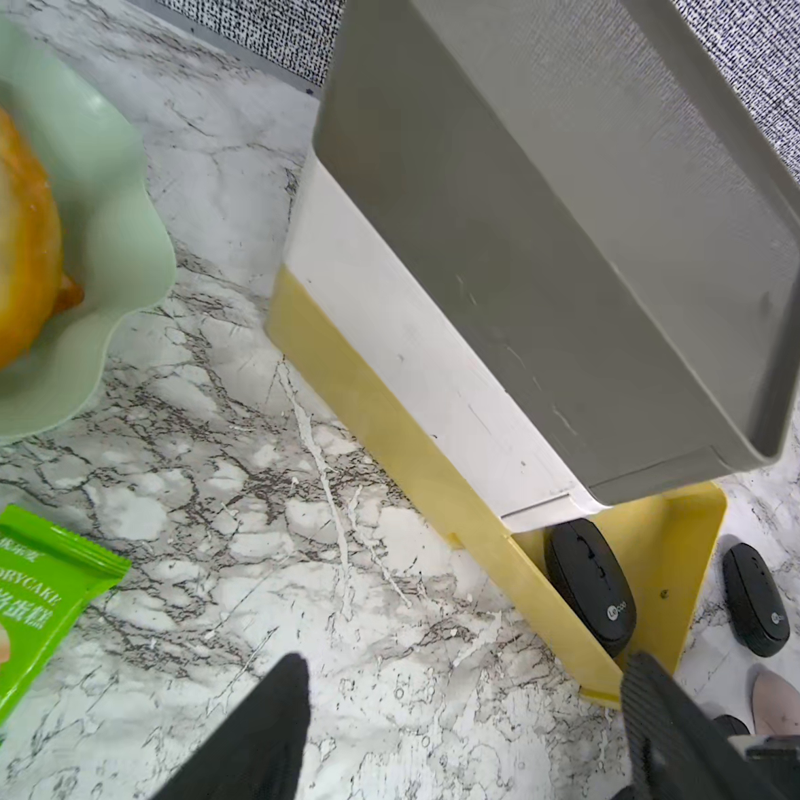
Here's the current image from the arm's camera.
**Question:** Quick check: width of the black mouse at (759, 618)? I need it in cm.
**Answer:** 5.2 cm

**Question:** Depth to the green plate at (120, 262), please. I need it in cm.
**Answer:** 22.8 cm

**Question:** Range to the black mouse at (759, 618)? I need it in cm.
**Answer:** 41.6 cm

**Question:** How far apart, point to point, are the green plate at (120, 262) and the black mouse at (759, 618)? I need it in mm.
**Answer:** 545 mm

